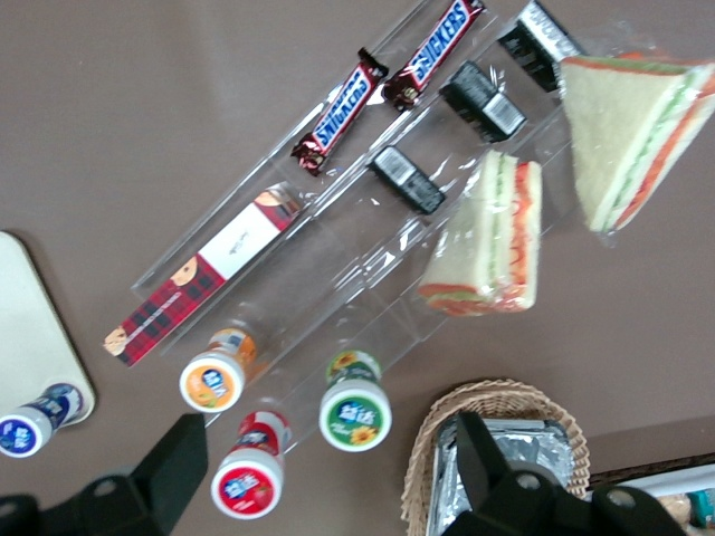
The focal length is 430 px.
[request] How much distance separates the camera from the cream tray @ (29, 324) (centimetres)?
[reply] about 54.3 cm
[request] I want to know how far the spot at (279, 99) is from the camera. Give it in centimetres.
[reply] about 49.8 cm
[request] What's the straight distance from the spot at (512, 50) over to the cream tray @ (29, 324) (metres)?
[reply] about 0.643 m
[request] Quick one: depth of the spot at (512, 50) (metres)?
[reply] about 0.395 m
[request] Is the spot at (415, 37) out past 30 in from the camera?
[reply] no
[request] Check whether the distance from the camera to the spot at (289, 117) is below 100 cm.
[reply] yes
